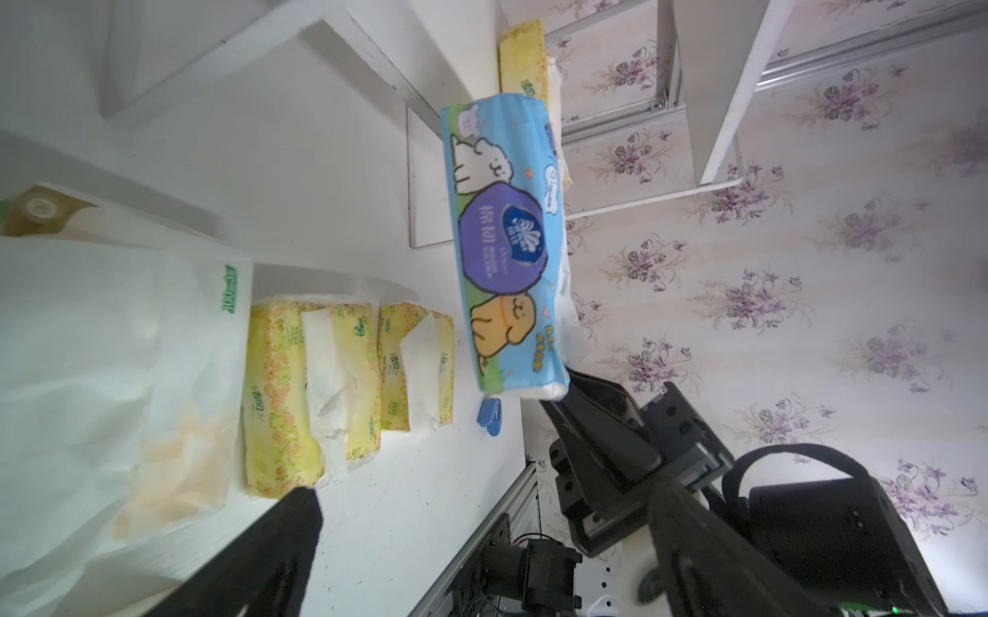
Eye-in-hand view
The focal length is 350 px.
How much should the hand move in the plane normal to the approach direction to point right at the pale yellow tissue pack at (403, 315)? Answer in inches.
3.5 inches to the left / 3.4 inches down
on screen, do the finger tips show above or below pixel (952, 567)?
above
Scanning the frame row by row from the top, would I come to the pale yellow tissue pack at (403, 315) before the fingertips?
yes
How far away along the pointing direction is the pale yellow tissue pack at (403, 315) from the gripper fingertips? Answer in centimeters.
25.7 centimeters
